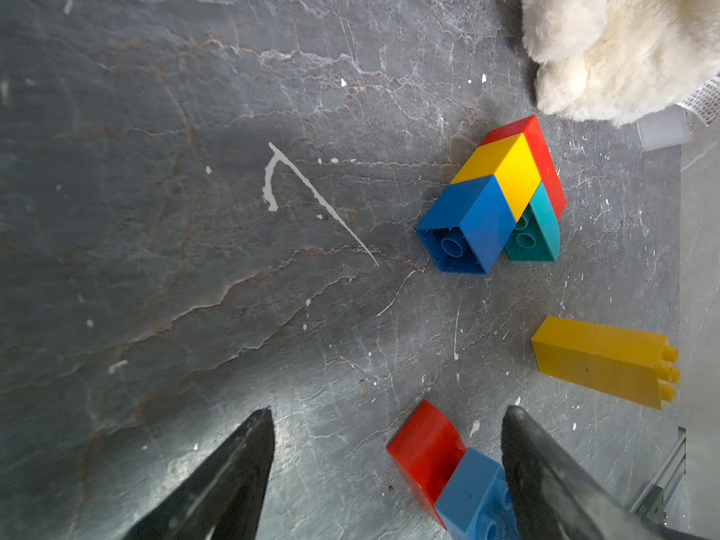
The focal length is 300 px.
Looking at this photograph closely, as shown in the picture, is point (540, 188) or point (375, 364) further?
point (540, 188)

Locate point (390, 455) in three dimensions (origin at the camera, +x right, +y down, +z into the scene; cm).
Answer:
(1.7, 9.0, 15.9)

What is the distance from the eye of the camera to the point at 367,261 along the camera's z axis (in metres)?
0.149

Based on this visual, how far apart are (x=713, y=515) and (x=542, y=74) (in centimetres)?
83.2

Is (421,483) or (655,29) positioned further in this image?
(655,29)

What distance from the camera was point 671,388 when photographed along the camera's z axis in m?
0.169

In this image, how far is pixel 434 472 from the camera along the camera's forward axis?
15.2 centimetres

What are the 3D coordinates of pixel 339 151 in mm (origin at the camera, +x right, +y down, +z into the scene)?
(-9, -51, 139)

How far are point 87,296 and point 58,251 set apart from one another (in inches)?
0.55

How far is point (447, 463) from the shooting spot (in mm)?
156

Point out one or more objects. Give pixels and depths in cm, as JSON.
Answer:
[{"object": "joined yellow bricks", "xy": [601, 360], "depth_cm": 19.0}]

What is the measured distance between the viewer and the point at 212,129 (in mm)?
113

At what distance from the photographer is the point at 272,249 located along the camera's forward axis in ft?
0.412

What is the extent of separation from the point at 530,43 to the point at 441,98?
0.079 meters

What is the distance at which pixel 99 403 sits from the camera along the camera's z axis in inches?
4.01

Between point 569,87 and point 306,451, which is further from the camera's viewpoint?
point 569,87

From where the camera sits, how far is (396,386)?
162mm

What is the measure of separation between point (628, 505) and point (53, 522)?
55.6 centimetres
